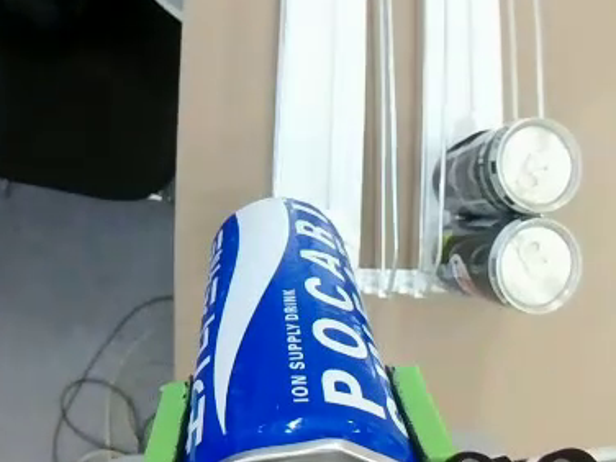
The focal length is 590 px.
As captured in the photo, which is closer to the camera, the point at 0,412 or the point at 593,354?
the point at 593,354

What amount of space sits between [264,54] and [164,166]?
1.767 feet

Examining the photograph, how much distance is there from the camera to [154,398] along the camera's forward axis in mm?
1348

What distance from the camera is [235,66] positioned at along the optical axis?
0.46 meters

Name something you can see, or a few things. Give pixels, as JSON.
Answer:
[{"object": "blue-and-white Pocari Sweat can", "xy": [285, 326]}]

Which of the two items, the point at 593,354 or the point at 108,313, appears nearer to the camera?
the point at 593,354

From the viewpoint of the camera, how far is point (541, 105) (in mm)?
475

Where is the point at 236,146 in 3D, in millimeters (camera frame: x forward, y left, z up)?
(459, 56, 66)

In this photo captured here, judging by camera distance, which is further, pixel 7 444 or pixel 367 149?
pixel 7 444

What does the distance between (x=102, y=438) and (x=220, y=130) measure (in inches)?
45.03

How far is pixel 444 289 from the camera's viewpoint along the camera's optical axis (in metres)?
0.46

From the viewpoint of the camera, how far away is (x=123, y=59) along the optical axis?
3.071 ft

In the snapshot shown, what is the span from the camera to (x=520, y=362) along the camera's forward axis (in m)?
0.47

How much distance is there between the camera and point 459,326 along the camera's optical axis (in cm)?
47.0

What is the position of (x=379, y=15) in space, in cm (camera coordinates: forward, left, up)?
(46.4, -6.0, 17.7)

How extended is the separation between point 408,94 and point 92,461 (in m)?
1.26

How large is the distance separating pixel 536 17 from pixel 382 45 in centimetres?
14.7

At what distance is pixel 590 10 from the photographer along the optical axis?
47.9cm
